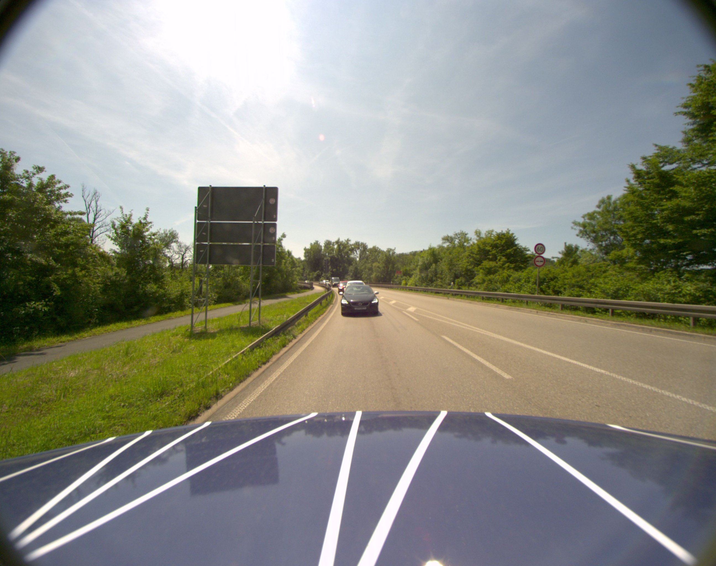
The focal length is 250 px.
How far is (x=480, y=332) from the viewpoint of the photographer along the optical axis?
8.08 metres

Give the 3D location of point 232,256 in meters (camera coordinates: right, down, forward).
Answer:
(-4.57, -1.06, 9.04)

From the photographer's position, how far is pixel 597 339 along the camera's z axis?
6781mm

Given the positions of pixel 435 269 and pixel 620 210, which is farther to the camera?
pixel 435 269

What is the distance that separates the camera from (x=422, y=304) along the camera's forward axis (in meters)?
17.3

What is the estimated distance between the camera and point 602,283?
1167 cm

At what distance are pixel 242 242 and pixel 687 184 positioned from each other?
14.2 metres

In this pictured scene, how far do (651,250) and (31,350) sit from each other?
22.3 metres

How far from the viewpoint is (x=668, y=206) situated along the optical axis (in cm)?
854

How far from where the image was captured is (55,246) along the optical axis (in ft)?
32.8

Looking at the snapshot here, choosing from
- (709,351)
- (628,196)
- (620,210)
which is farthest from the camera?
(628,196)

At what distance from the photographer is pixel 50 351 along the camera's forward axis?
8.08m

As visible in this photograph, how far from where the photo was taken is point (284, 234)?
26.7m

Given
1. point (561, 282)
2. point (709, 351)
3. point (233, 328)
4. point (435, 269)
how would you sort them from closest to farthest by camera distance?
point (709, 351), point (233, 328), point (561, 282), point (435, 269)

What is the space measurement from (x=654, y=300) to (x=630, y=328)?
12.1 feet

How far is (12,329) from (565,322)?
753 inches

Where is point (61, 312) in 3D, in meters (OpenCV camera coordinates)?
(-12.09, 1.07, 10.22)

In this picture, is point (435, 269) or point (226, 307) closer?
point (226, 307)

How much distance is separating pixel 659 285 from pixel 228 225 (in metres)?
15.6

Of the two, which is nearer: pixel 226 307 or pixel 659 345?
pixel 659 345

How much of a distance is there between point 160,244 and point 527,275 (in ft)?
75.9

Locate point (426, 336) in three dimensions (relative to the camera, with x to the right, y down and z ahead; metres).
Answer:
(2.06, 1.55, 7.67)

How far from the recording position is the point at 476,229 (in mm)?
31688
